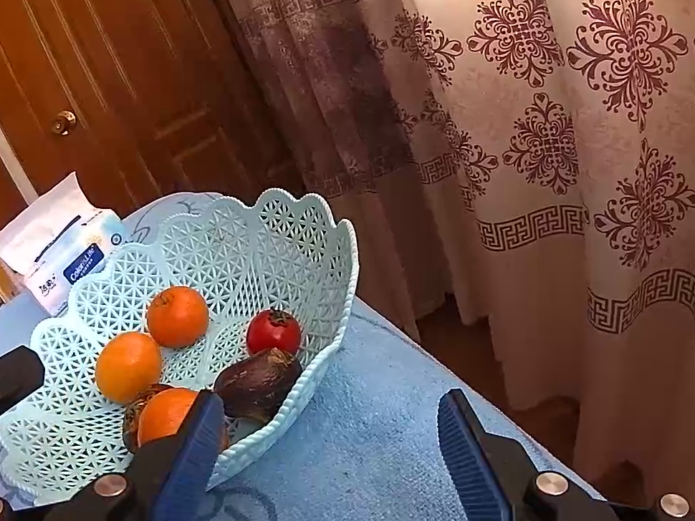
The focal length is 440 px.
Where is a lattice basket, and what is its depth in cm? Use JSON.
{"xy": [286, 253], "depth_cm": 26.2}
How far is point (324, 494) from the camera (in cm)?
15.9
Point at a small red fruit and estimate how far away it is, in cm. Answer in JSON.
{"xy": [274, 327], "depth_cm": 21.3}
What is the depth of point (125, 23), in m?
0.986
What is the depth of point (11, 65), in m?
0.926
